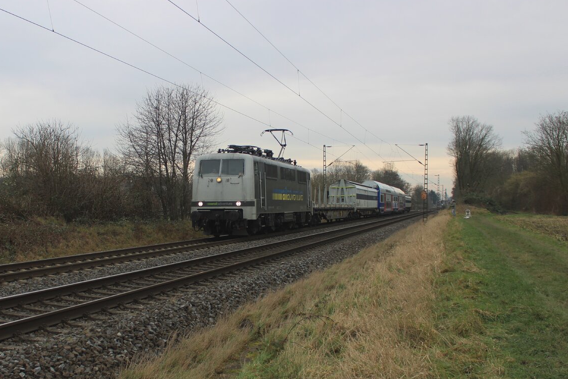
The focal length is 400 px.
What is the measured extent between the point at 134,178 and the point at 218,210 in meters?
8.26

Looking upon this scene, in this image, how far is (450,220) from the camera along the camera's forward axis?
3110cm

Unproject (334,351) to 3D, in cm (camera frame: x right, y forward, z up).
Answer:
(57, 457, -186)

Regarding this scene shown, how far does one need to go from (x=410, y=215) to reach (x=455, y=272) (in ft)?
154

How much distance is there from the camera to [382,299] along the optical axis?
6443 mm

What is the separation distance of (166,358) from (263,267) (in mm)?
5884

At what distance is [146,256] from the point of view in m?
11.3

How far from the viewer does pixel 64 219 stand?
16.5 m

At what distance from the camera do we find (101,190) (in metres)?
18.2

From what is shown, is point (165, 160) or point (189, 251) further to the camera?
point (165, 160)

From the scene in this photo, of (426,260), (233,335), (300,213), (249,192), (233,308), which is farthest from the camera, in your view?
(300,213)

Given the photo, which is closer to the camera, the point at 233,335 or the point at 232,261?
the point at 233,335

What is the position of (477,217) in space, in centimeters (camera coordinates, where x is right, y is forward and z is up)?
(1878, 3854, -273)

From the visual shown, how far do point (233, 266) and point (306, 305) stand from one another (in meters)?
3.26

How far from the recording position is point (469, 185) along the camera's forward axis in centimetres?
5870

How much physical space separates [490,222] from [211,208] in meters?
24.5

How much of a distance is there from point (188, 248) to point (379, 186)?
3508 centimetres

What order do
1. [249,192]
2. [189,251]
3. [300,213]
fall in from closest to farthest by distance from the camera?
1. [189,251]
2. [249,192]
3. [300,213]

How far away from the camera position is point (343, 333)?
507 cm

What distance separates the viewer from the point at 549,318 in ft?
16.8

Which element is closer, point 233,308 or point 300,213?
point 233,308

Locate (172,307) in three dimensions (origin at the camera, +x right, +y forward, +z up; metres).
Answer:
(-1.74, 6.21, -1.84)

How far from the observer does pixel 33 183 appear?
16563mm
